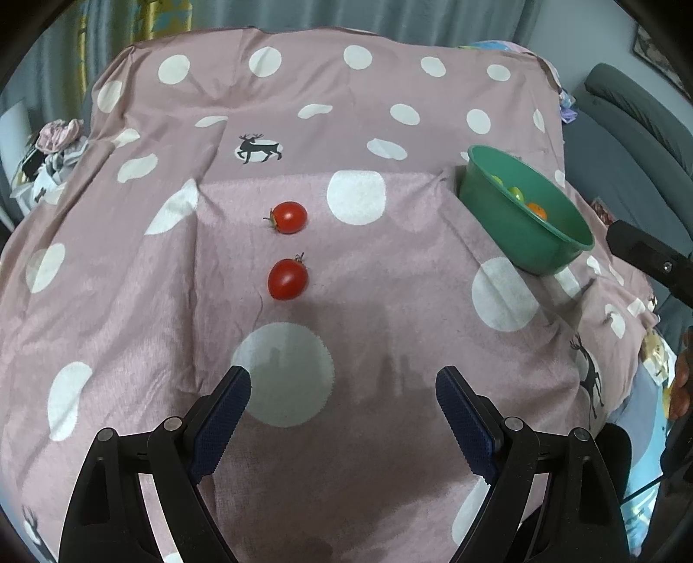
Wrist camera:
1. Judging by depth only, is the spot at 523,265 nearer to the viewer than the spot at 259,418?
no
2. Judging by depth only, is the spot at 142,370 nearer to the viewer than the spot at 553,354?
yes
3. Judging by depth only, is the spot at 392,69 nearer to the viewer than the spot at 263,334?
no
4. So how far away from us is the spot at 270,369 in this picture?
16.1 centimetres
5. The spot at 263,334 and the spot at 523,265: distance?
27.6 centimetres
